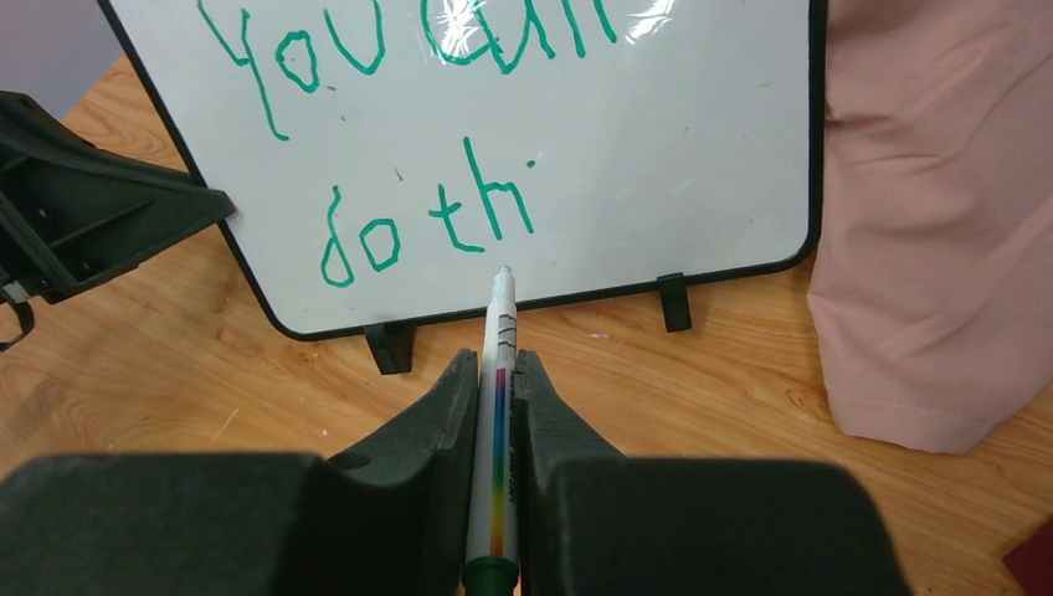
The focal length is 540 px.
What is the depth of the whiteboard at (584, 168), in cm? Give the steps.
Physical size ≈ 29.3 cm
Edges: (196, 168), (808, 168)
Apparent size = 808 - 196 = 612 px
Distance from the camera = focal length · physical size / apparent size = 540 · 29.3 / 612 = 25.9 cm
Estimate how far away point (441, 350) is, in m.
0.31
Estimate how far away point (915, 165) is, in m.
0.22
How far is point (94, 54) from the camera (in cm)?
55.5
